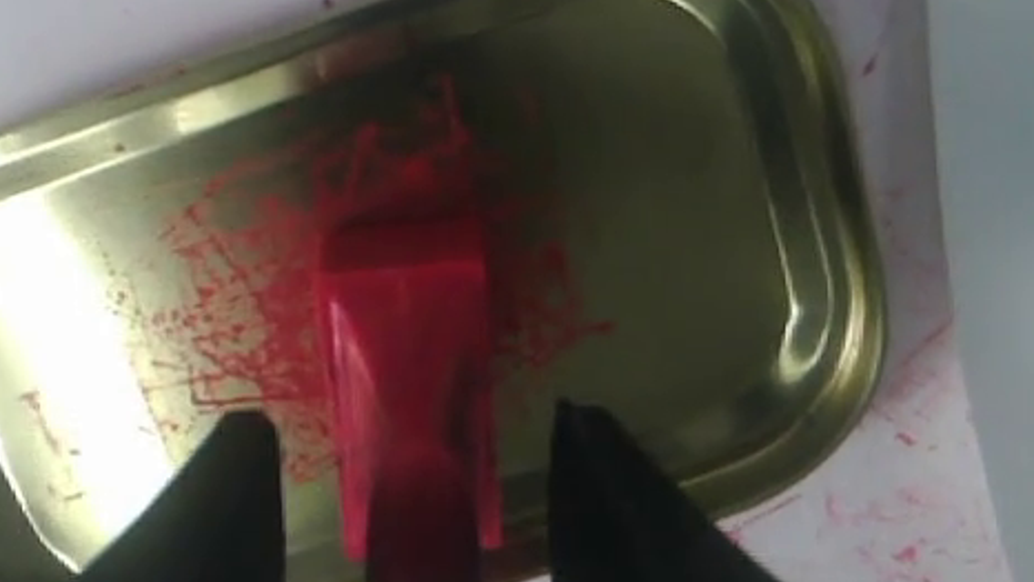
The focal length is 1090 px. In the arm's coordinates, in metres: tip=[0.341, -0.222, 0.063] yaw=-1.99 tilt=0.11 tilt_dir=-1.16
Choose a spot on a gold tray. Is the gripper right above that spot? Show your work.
Gold tray: pixel (691, 158)
Spot straight below the gripper: (415, 488)
Gap right in the image ≈ 0.041 m
Gap up in the image ≈ 0.028 m
Image right, in the arm's axes = (cos(yaw), sin(yaw)) = (cos(-1.99), sin(-1.99)) = (-0.407, -0.913)
Image up, in the arm's axes = (-sin(yaw), cos(yaw)) = (0.913, -0.407)
Move = gap right × image right + gap up × image up = 0.041 × (-0.407, -0.913) + 0.028 × (0.913, -0.407) = (0.009, -0.049) m
Target = tip + move = (0.341, -0.222) + (0.009, -0.049) = (0.350, -0.271) m
Length of the move = √(0.009² + (-0.049)²) = 0.050 m
Lined up (within 0.02 m)? 0.050 ≥ 0.02, so no
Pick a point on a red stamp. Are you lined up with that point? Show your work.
Red stamp: pixel (402, 314)
Spot straight below the gripper: (415, 488)
Gap right in the image ≈ 0.000 m
Gap up in the image ≈ 0.014 m
Image right, in the arm's axes = (cos(yaw), sin(yaw)) = (cos(-1.99), sin(-1.99)) = (-0.407, -0.913)
Image up, in the arm's axes = (-sin(yaw), cos(yaw)) = (0.913, -0.407)
Move = gap right × image right + gap up × image up = 0.000 × (-0.407, -0.913) + 0.014 × (0.913, -0.407) = (0.013, -0.006) m
Target = tip + move = (0.341, -0.222) + (0.013, -0.006) = (0.354, -0.228) m
Length of the move = √(0.013² + (-0.006)²) = 0.014 m
Lined up (within 0.02 m)? 0.014 < 0.02, so yes
